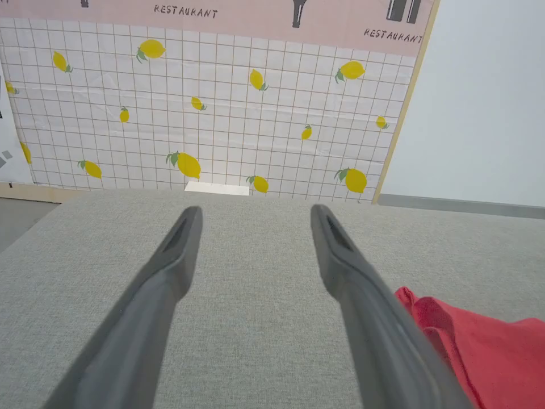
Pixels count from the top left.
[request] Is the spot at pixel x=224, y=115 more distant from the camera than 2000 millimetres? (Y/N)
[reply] N
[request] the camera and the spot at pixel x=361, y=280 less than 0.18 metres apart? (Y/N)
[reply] Y
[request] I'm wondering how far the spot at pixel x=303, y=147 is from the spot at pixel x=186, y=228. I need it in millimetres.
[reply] Approx. 890 millimetres
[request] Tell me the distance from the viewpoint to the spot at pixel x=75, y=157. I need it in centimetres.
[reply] Approx. 90.3 centimetres
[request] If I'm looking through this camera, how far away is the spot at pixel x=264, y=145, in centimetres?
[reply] Approx. 93.5 centimetres
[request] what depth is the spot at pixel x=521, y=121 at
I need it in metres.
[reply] Approx. 1.153 metres
